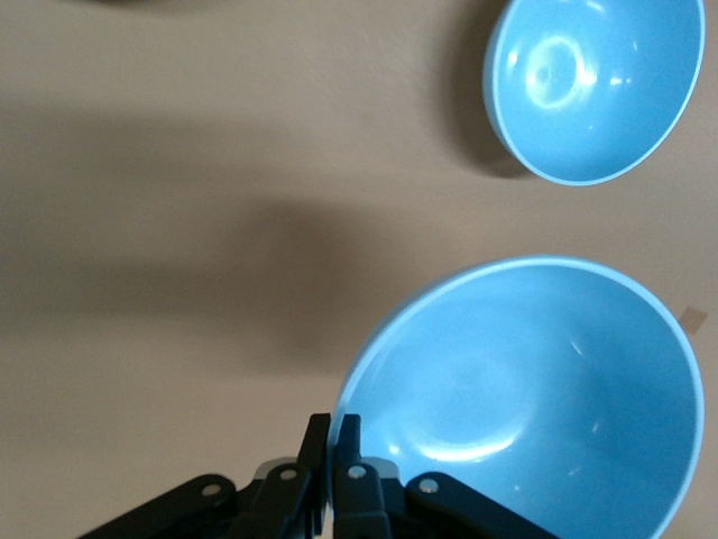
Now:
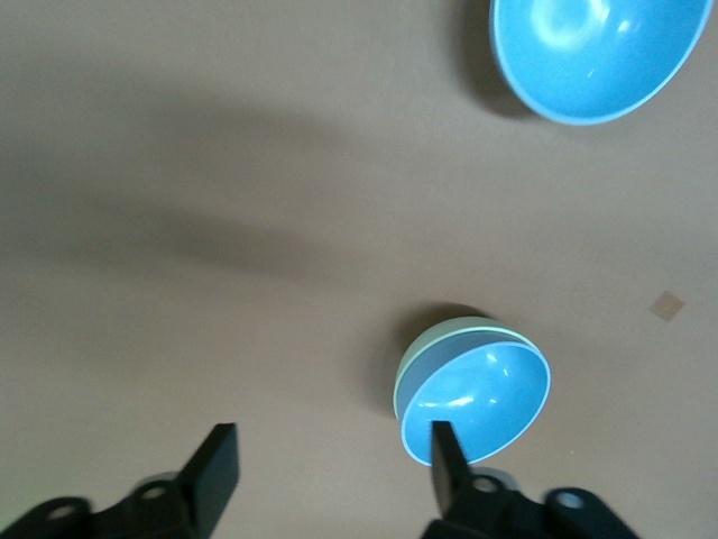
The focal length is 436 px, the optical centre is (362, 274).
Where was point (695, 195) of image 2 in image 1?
[701, 212]
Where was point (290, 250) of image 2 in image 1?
[307, 347]
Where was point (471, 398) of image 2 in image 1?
[516, 452]
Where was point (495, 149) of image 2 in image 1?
[500, 208]
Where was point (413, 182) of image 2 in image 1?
[423, 256]
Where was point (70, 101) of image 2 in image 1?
[51, 248]
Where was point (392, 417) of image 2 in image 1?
hidden
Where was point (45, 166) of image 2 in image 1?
[34, 318]
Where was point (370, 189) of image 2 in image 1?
[381, 271]
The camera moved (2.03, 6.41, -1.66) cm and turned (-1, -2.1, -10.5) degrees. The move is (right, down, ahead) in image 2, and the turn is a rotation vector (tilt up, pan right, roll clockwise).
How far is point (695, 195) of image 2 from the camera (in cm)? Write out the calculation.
Match in image 1: (701, 212)
Lens distortion: small
With the camera's turn undone = (701, 212) rotated by (1, 2.1, 10.5) degrees = (734, 269)
Disparity in y = 269 - 195 = 74 px
Pixels from centre = 269 - 274 = -5 px
Depth = (focal length * move down - pixels from centre * move ahead) / disparity = (436 * 6.41 - (-5) * (-1.66)) / 74 = (2794.76 - 8.3) / 74 = 2786.46 / 74 = 37.7 cm
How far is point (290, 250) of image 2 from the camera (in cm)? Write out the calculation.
Match in image 1: (307, 347)
Lens distortion: small
With the camera's turn undone = (307, 347) rotated by (1, 2.1, 10.5) degrees = (312, 329)
Disparity in y = 329 - 250 = 79 px
Pixels from centre = 329 - 274 = 55 px
Depth = (focal length * move down - pixels from centre * move ahead) / disparity = (436 * 6.41 - 55 * (-1.66)) / 79 = (2794.76 - (-91.3)) / 79 = 2886.06 / 79 = 36.5 cm
